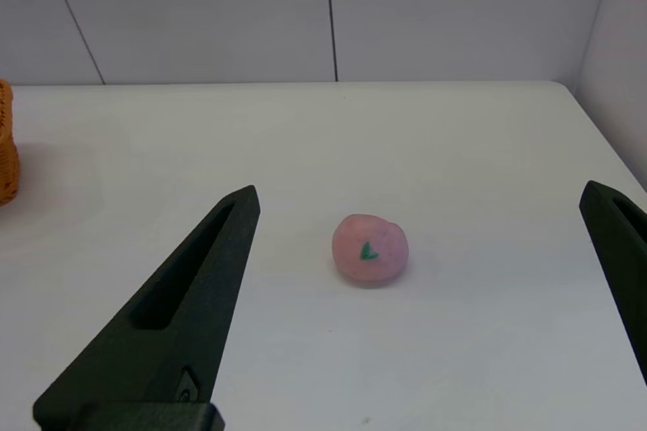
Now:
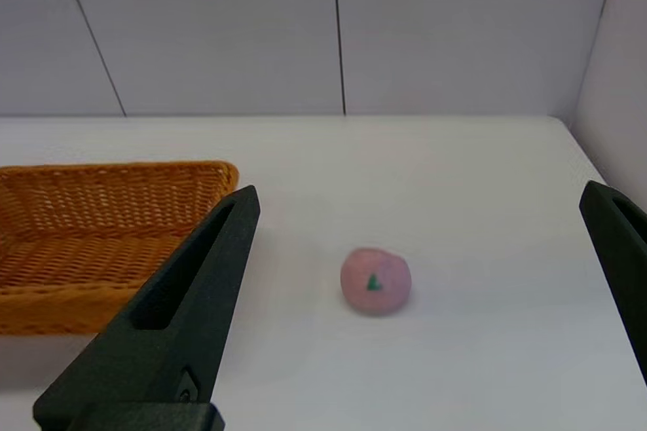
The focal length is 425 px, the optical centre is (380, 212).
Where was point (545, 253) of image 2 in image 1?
[548, 220]
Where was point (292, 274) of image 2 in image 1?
[281, 244]
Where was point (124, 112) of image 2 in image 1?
[102, 81]
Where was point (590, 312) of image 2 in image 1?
[597, 281]
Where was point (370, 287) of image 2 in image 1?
[364, 256]
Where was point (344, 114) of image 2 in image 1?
[335, 81]
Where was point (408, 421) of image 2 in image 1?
[405, 396]
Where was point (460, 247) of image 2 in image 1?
[459, 215]
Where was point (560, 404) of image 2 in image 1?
[568, 376]
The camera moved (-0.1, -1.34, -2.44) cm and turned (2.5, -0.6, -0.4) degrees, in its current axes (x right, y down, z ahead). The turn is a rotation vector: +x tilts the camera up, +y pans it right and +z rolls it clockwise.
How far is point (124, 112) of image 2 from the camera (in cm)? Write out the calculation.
Same point in image 1: (102, 81)
Lens distortion: small
With the camera's turn undone = (102, 81) rotated by (-2.5, 0.6, 0.4) degrees = (113, 100)
Shift in y = 100 - 112 = -12 px
Pixels from centre = 100 - 212 = -112 px
Depth = (focal length · move down - pixels from centre · move ahead) / shift = (425 · (-1.34) - (-112) · (-2.44)) / (-12) = (-569.5 - 273.28) / (-12) = -842.78 / (-12) = 70.2 cm
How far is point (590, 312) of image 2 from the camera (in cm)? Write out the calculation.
Same point in image 1: (597, 281)
Lens distortion: small
With the camera's turn undone = (597, 281) rotated by (-2.5, 0.6, 0.4) degrees = (604, 302)
Shift in x = 604 - 590 = 14 px
Pixels from centre = 604 - 380 = 224 px
Depth = (focal length · move right - pixels from centre · move ahead) / shift = (425 · (-0.1) - 224 · (-2.44)) / 14 = (-42.5 - (-546.56)) / 14 = 504.06 / 14 = 36.0 cm
